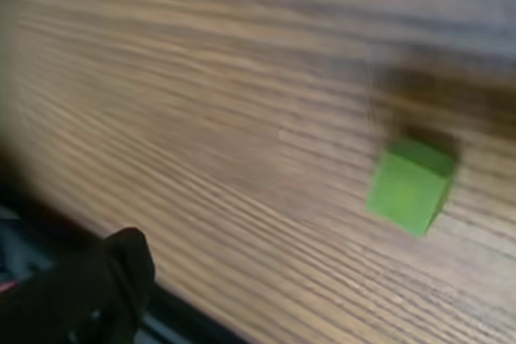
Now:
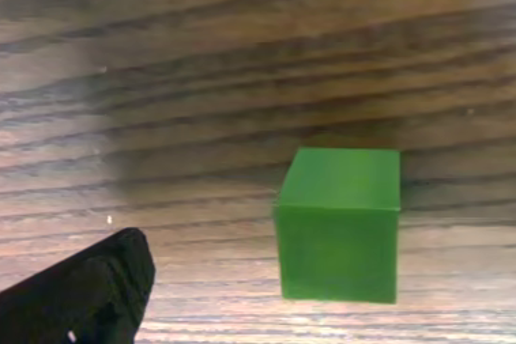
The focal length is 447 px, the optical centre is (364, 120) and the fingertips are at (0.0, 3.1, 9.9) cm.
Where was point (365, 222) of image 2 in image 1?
[424, 180]
